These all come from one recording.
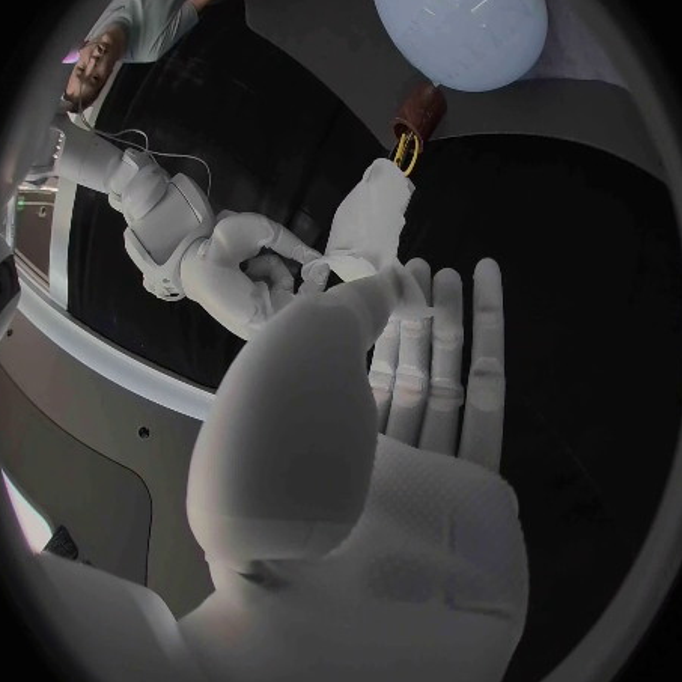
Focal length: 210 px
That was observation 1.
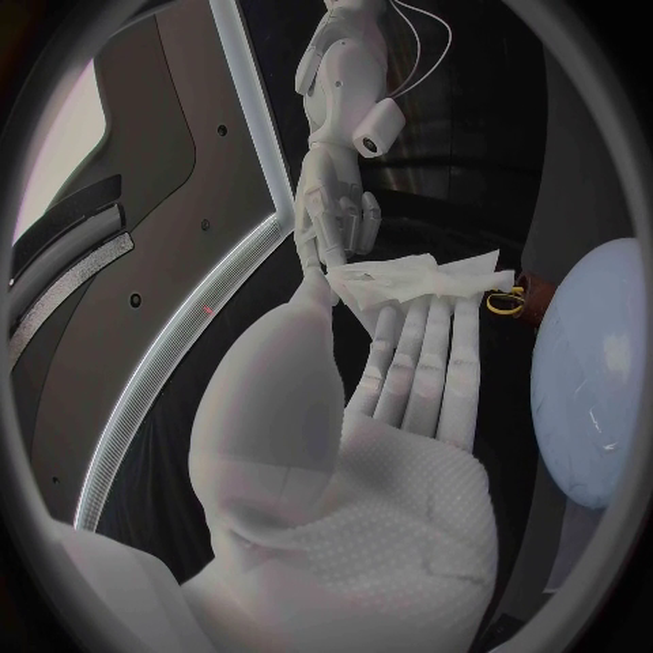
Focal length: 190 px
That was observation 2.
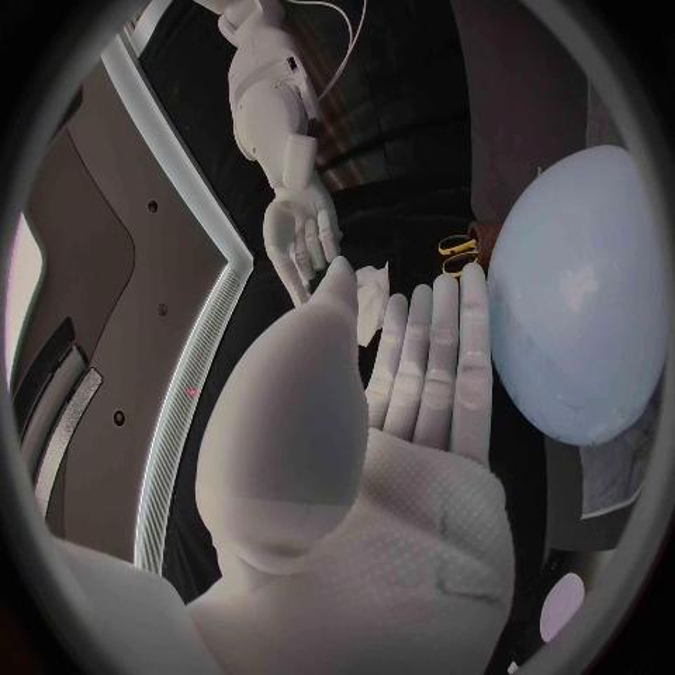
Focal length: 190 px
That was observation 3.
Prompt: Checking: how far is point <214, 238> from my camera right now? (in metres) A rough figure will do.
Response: 1.16 metres

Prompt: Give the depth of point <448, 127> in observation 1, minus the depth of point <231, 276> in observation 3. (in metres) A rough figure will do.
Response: -0.99 metres

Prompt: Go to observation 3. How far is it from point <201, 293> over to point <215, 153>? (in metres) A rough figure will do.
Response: 0.77 metres

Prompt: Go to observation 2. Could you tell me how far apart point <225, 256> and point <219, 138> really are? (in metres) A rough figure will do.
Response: 0.66 metres

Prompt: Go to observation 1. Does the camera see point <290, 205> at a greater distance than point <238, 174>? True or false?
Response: true

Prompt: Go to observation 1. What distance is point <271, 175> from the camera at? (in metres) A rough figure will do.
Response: 0.88 metres

